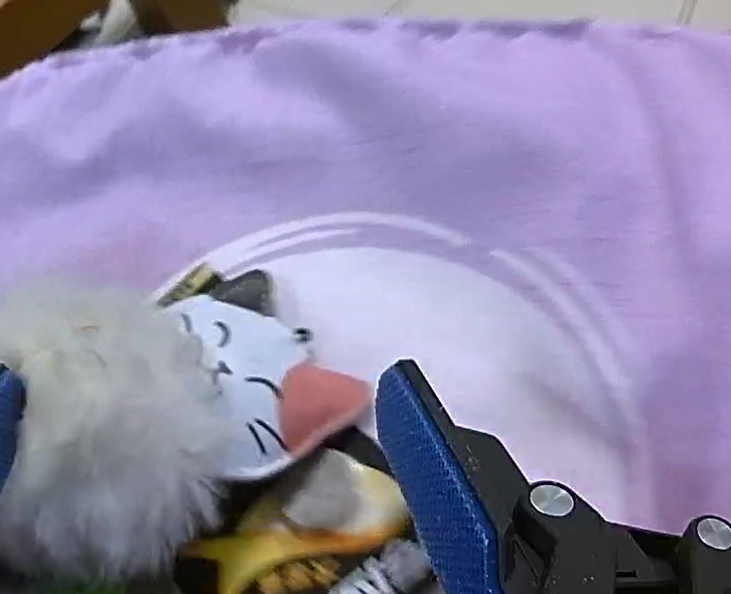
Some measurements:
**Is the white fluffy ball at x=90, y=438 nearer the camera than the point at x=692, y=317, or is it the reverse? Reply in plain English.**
Should be the white fluffy ball at x=90, y=438.

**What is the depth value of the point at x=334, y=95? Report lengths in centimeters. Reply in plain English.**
20.5 centimeters from the camera.

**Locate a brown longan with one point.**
I can't tell, because I don't see any brown longan.

